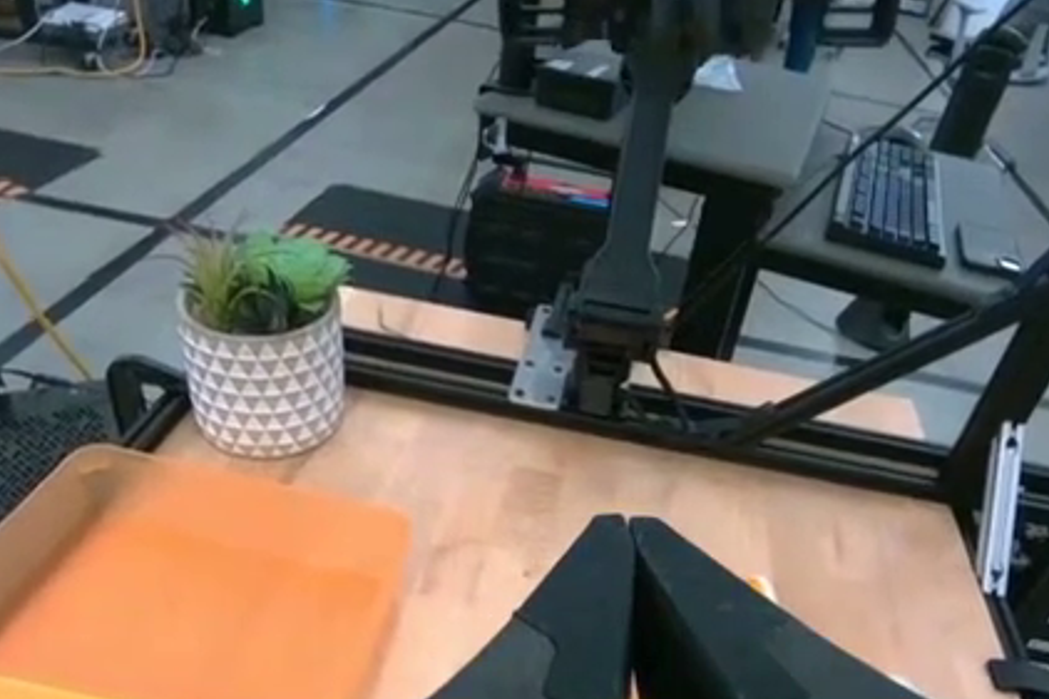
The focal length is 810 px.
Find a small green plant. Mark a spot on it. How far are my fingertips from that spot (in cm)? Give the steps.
Where the fingertips would meet: at (632, 556), depth ~ 11.0 cm
Small green plant: at (262, 279), depth ~ 62.6 cm
Forward = object depth - fingertip depth = 62.6 - 11.0 = 51.6 cm
Right of the fingertips ~ -24.1 cm
Down from the fingertips ~ -12.5 cm
Distance = sqrt(forward**2 + right**2 + down**2) = sqrt(51.6**2 + (-24.1)**2 + (-12.5)**2) = 58.3 cm
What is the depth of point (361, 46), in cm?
451.9
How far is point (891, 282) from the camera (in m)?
1.03
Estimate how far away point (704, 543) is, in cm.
68.7
